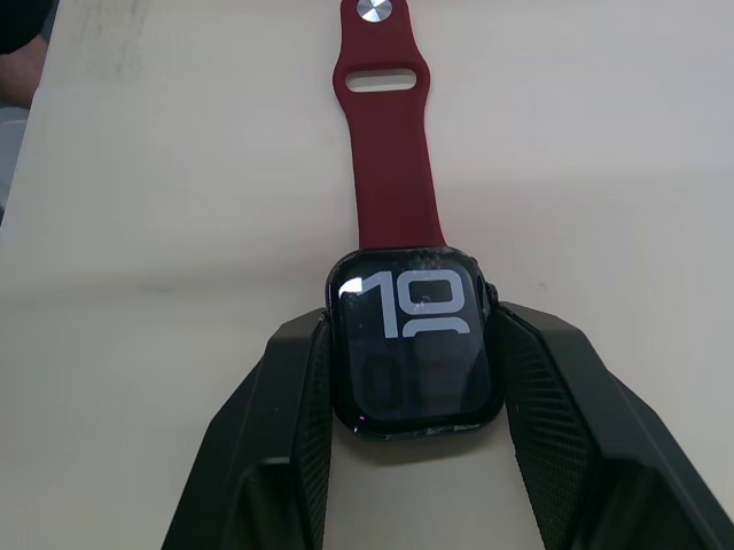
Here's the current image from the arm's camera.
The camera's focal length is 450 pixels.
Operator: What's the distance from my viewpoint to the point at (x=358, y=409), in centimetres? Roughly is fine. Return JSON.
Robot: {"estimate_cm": 9}
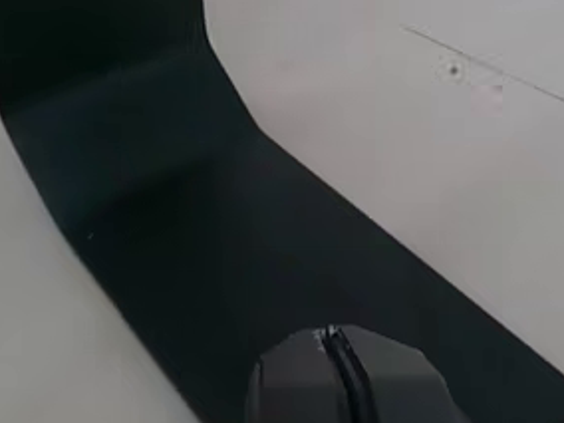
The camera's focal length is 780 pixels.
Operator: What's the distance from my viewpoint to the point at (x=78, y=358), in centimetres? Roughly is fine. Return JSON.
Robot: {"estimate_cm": 14}
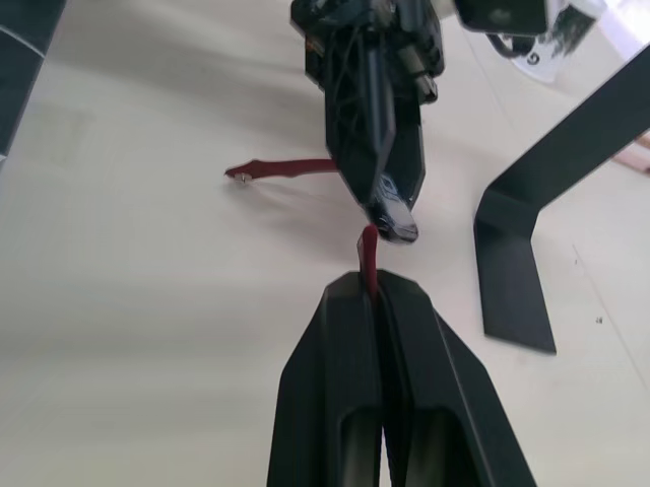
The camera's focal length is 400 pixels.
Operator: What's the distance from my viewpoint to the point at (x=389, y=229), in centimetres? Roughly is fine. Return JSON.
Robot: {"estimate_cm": 16}
